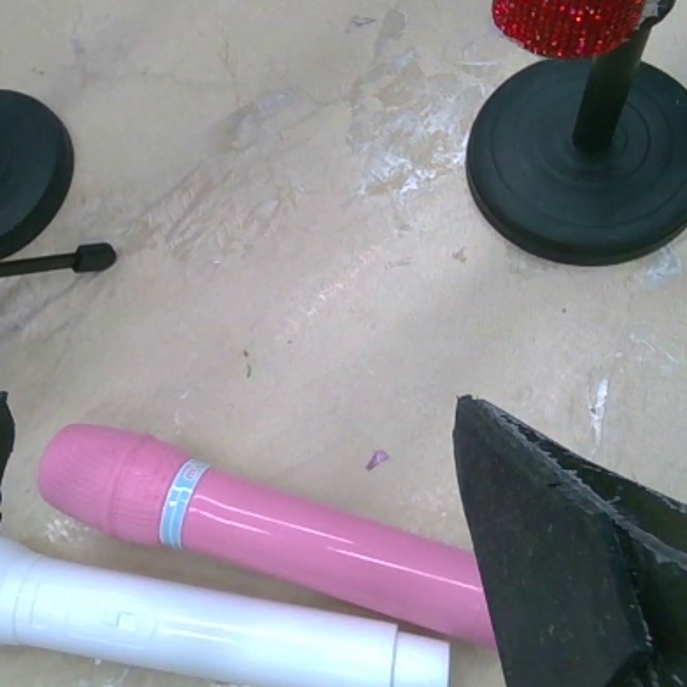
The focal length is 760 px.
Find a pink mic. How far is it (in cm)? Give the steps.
Pixel: (291, 533)
Opposite edges: (261, 573), (285, 493)
Size in pixels = sqrt((285 - 261)**2 + (573 - 493)**2) = 84 px
True size ~ 3.2 cm
Distance from the camera = focal length * true size / size in pixels = 760 * 3.2 / 84 = 29.0 cm
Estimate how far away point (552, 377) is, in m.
0.328
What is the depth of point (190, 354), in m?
0.369
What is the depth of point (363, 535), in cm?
29.3
